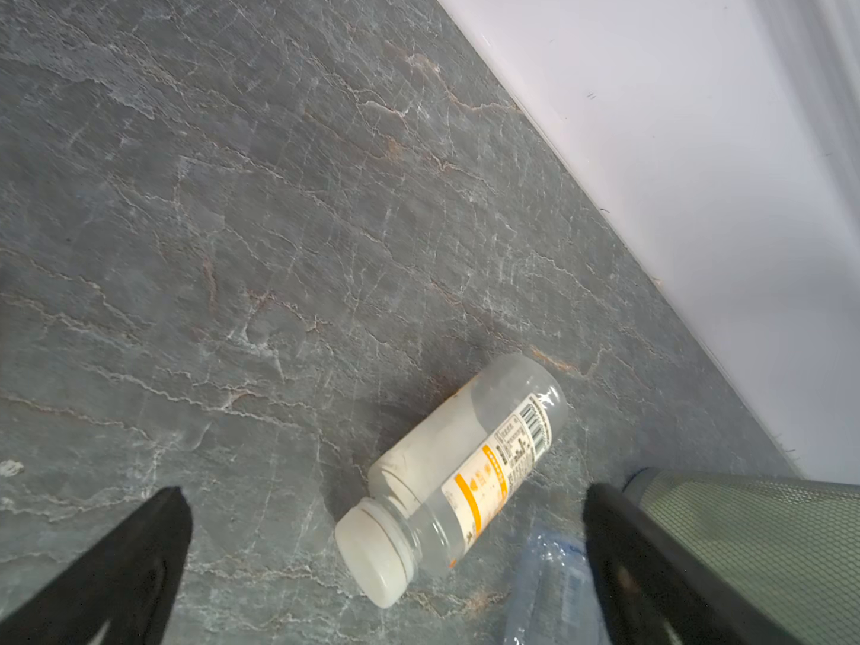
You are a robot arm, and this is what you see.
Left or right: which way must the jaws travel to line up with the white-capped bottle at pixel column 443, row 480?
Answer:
right
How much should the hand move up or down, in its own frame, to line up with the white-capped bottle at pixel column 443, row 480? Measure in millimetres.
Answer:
76 down
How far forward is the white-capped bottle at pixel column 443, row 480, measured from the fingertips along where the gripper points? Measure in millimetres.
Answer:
70
